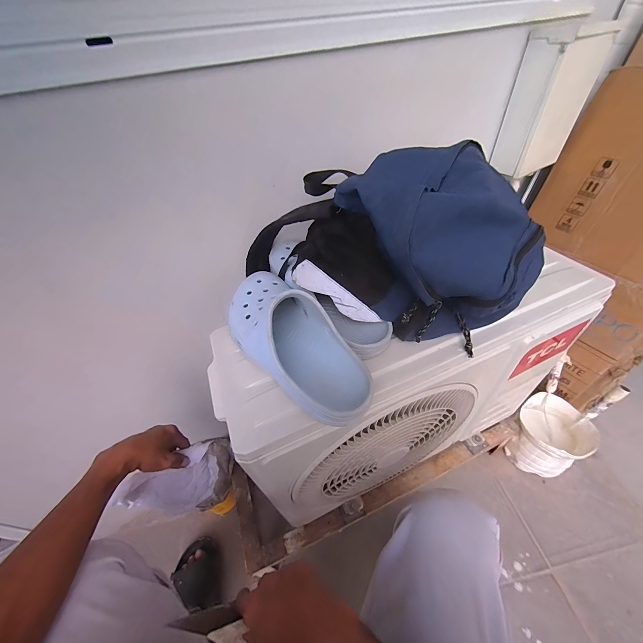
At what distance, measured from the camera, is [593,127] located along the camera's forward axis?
2.128 feet

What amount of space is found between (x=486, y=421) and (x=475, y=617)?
447 millimetres

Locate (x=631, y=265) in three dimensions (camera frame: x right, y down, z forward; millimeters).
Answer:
(673, -122, 611)

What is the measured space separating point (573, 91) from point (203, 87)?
27.69 inches

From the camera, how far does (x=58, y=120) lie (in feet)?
1.051

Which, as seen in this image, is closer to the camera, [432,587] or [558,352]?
[432,587]

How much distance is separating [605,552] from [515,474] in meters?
0.208

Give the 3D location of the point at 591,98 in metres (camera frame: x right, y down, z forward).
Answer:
(0.625, -0.516, 0.650)

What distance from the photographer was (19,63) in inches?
10.55

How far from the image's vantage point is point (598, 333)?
26.54 inches

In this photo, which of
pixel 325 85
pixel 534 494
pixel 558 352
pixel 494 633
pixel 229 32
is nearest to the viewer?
pixel 494 633

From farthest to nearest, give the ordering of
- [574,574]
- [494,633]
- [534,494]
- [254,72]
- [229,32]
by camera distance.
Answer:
1. [534,494]
2. [574,574]
3. [254,72]
4. [229,32]
5. [494,633]

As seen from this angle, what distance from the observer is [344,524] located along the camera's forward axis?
0.628m

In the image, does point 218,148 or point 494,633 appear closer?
point 494,633

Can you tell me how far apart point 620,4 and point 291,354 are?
0.984 metres

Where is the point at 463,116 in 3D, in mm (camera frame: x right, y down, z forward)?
(289, -416, 571)

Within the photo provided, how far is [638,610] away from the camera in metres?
0.579

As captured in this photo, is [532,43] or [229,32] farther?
[532,43]

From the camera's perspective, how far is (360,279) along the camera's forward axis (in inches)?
14.74

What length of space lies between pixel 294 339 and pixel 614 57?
934 mm

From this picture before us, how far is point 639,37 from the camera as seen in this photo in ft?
1.900

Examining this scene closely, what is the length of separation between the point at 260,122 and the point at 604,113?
0.770 meters

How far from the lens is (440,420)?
0.493 metres
